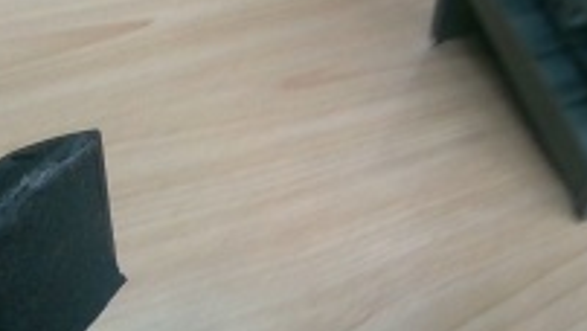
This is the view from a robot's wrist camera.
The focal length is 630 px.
Tell me the distance between point (x=53, y=97) and point (x=544, y=181). Give it in cm. Leave out the unit. 16.6
Give me the range from the camera to point (x=312, y=169). Give it in cm. Leave out the unit. 19.9
Point (x=271, y=94) to point (x=289, y=100), how far in cm? Leave out the unit. 0.7
Need depth of point (x=544, y=181) from the camera. Give it in cm. Leave out the unit. 19.6
Can you tell how far point (x=271, y=94) is from the camera in cm? Leave out the unit. 22.2
What's the range from the camera to point (x=495, y=277) in cm? Leave out the unit. 17.3
